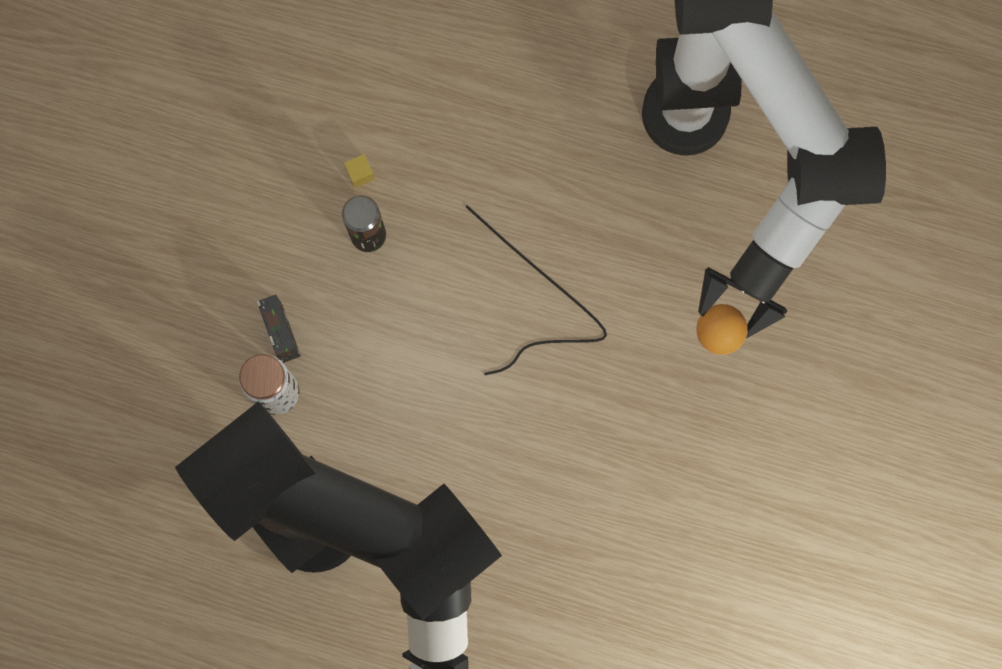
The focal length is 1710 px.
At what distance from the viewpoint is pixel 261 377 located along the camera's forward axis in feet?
7.705

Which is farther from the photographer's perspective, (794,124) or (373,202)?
(373,202)

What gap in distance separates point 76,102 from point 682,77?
0.920 metres

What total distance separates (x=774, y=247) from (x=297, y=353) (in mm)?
716

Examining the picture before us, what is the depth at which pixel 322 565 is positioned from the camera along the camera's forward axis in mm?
2413

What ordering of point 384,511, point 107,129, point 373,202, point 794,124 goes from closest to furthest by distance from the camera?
1. point 384,511
2. point 794,124
3. point 373,202
4. point 107,129

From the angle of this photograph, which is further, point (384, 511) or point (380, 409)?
point (380, 409)

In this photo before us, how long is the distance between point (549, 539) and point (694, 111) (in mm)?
642

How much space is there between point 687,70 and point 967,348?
60.6 cm

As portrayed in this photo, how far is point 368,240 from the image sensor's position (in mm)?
2459

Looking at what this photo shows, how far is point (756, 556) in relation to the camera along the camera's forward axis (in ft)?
8.016

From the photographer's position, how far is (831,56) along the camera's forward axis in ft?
8.461

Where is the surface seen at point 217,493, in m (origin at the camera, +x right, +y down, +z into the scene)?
(-0.310, 0.173, 1.872)

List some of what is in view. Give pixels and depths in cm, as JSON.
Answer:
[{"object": "box", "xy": [279, 328], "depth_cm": 244.1}, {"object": "cube", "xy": [359, 171], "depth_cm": 252.0}]

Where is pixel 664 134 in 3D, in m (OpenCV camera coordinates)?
(0.240, -0.294, 2.523)

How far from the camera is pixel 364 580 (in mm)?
2443

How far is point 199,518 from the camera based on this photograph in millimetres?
2461

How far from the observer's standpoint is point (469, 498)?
2.463 meters
